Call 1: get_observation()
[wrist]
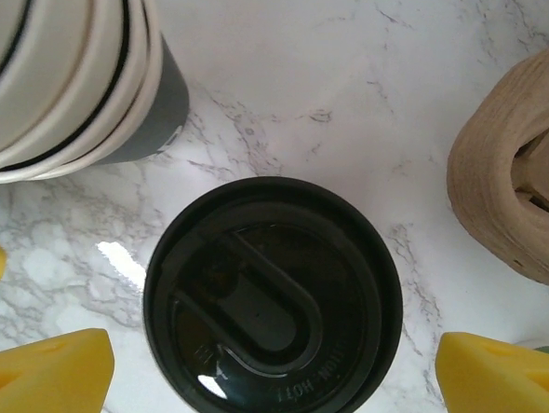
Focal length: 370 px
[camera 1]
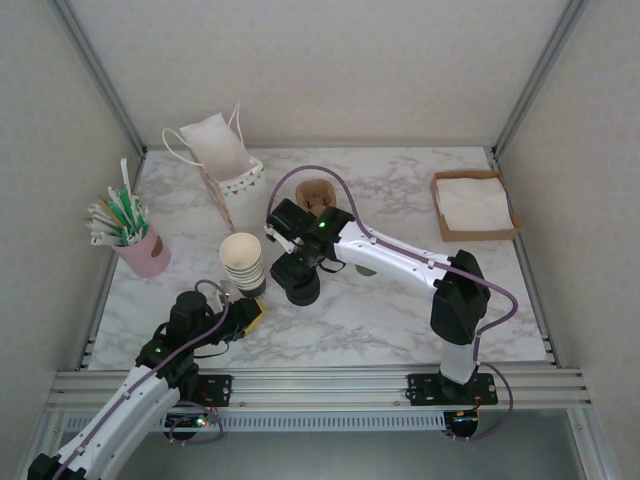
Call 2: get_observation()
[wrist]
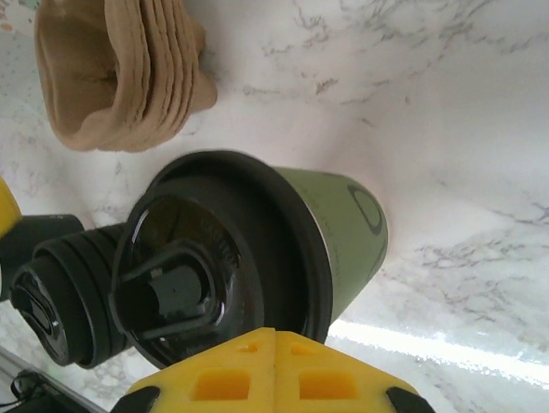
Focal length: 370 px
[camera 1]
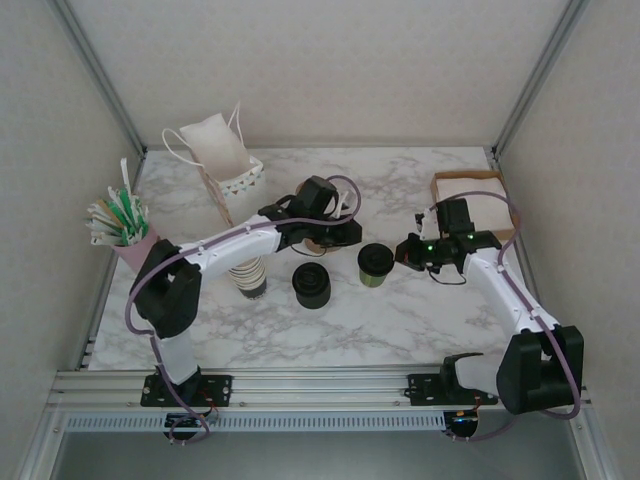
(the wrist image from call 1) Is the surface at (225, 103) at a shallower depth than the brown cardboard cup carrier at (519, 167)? no
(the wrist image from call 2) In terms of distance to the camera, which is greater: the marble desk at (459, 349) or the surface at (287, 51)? Of the marble desk at (459, 349) and the surface at (287, 51), the one farther from the camera is the surface at (287, 51).
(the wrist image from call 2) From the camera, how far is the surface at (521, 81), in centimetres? In camera coordinates, the surface at (521, 81) has a depth of 16.0 cm.
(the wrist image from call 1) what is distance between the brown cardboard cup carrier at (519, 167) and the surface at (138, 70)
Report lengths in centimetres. The distance of the brown cardboard cup carrier at (519, 167) from the surface at (138, 70) is about 18.2 cm.
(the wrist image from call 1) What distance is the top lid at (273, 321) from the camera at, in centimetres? The range from the camera to the top lid at (273, 321) is 11.2 cm.
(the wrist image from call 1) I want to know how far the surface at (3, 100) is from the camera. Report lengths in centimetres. From where the picture was taken, the surface at (3, 100) is about 6.5 cm away.
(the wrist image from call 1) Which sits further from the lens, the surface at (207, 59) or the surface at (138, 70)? Of the surface at (138, 70) and the surface at (207, 59), the one farther from the camera is the surface at (207, 59).
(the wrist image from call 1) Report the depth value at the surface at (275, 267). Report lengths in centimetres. The distance between the lens and the surface at (275, 267) is 11.1 cm.
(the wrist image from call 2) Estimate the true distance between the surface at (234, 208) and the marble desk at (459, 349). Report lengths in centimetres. The direct distance between the surface at (234, 208) and the marble desk at (459, 349) works out to 15.3 cm.
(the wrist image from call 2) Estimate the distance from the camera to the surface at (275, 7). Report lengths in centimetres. Looking through the camera, the surface at (275, 7) is about 22.7 cm away.
